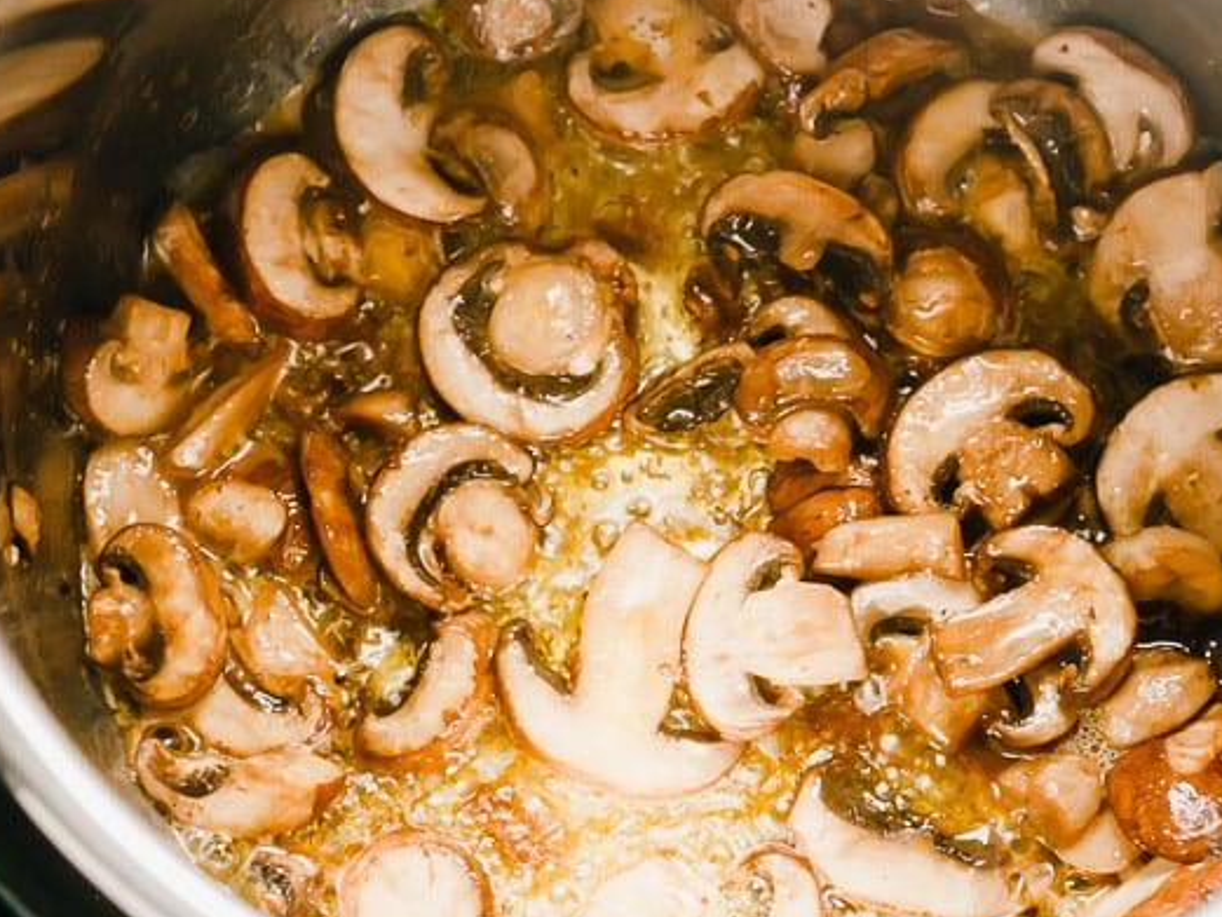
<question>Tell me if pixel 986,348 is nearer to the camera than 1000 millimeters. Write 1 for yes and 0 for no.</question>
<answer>1</answer>
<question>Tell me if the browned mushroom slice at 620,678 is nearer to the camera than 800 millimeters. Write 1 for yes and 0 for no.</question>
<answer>1</answer>
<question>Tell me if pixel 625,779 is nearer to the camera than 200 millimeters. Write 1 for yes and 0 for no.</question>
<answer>0</answer>
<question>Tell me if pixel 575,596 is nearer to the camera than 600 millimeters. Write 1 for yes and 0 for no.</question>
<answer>1</answer>
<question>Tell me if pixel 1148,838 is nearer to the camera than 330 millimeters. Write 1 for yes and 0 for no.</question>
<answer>0</answer>
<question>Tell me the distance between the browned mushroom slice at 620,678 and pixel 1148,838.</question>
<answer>8.1 centimeters</answer>
